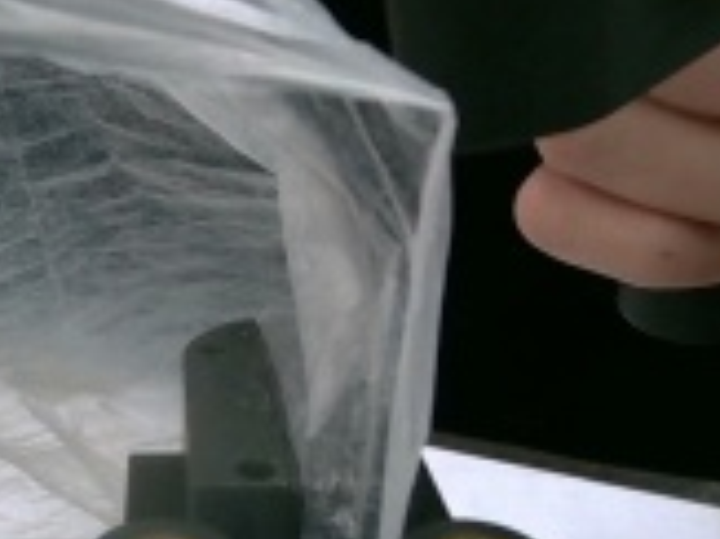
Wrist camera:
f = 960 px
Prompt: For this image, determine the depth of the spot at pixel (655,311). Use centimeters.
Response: 17.9

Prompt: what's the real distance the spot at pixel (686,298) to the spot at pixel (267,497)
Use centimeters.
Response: 11.5

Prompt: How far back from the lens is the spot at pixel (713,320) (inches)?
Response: 7.0

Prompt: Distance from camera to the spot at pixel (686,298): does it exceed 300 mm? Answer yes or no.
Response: no

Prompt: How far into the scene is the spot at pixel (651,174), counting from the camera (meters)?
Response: 0.152

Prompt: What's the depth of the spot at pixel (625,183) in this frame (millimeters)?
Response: 154

